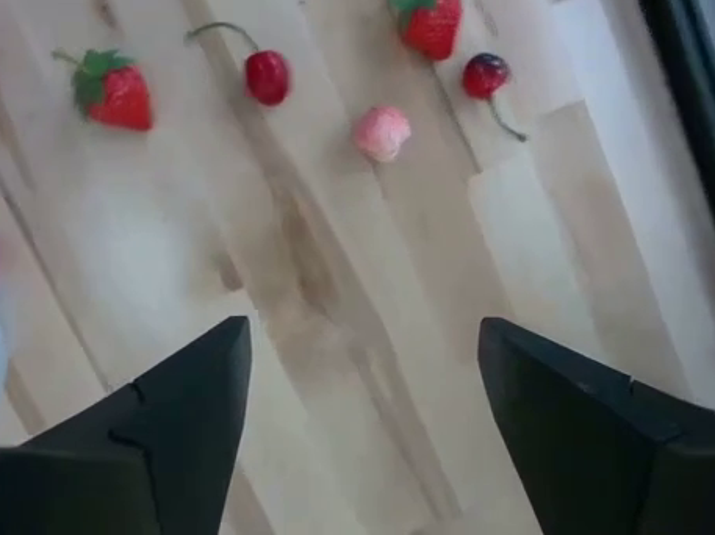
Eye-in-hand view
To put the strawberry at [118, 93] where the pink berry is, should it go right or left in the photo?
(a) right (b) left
a
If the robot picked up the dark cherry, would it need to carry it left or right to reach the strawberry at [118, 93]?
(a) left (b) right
a
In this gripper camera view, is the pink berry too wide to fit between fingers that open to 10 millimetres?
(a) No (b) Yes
b
